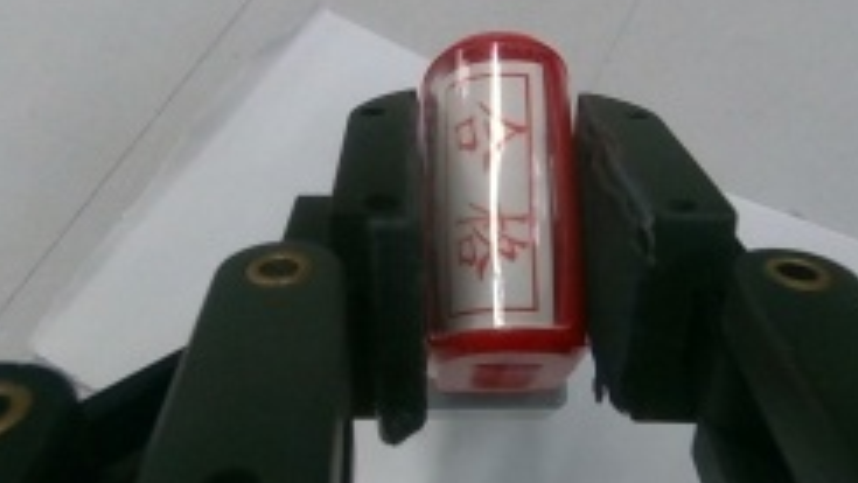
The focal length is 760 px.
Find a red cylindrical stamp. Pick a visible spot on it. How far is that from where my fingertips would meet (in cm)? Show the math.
Where the fingertips would meet: at (478, 198), depth ≈ 10.8 cm
Red cylindrical stamp: at (502, 267), depth ≈ 10.1 cm
Ahead = object depth − fingertip depth = 10.1 − 10.8 = -0.7 cm
Right of the fingertips ≈ 0.3 cm
Down from the fingertips ≈ 0.9 cm
Distance = √(ahead² + right² + down²) = √((-0.7)² + 0.3² + 0.9²) = 1.2 cm
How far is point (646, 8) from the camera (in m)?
0.201
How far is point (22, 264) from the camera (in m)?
0.171
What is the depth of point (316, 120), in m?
0.185
